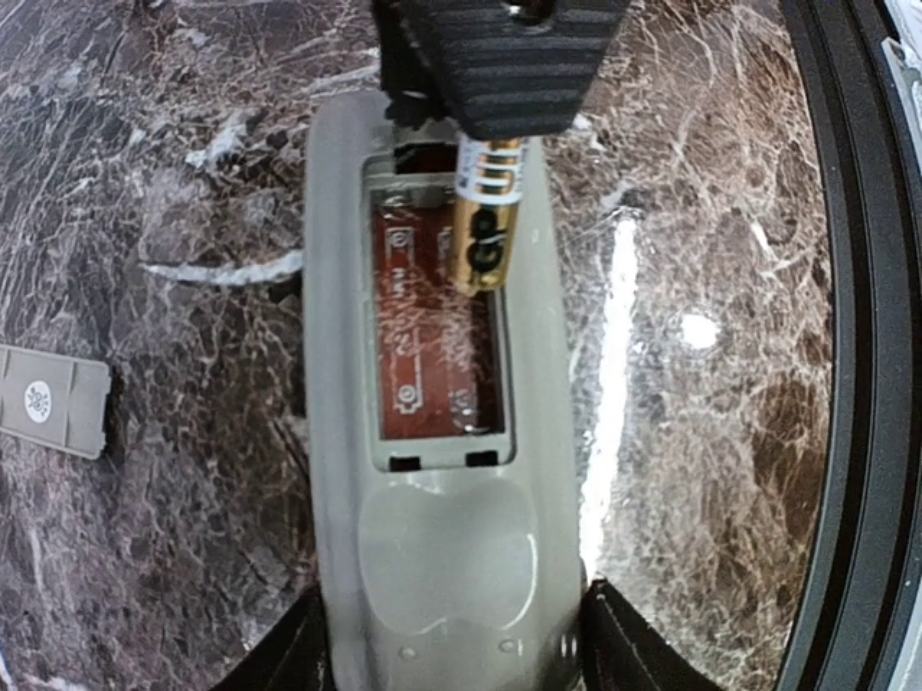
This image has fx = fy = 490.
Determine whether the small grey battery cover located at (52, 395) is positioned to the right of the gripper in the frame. No.
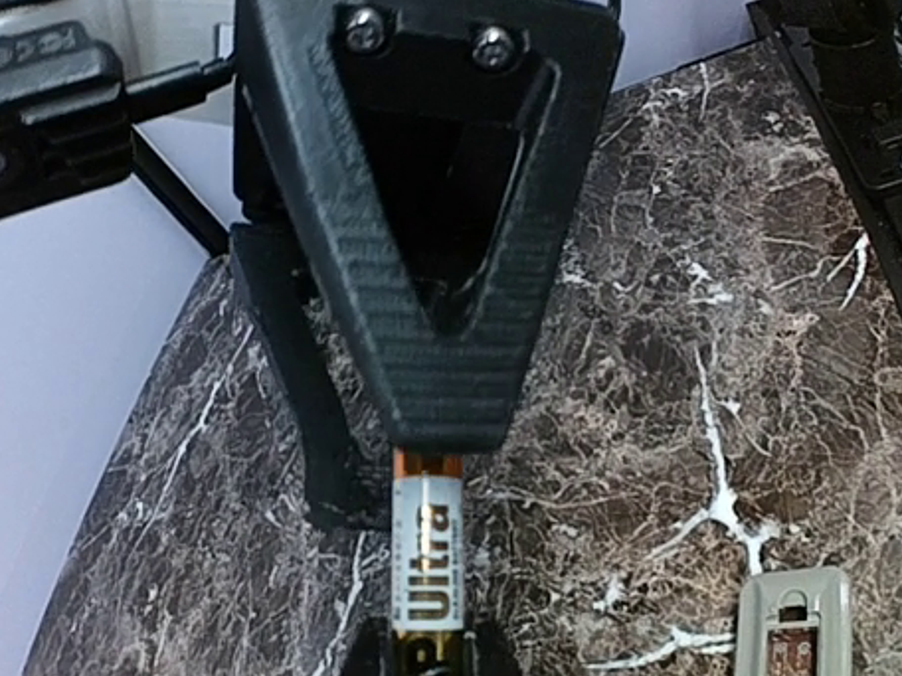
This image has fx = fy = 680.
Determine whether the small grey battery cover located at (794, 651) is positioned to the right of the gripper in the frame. Yes.
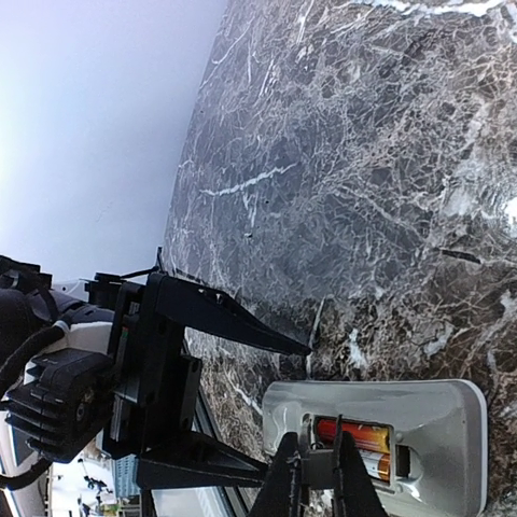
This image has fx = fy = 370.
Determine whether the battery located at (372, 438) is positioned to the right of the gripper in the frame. Yes.
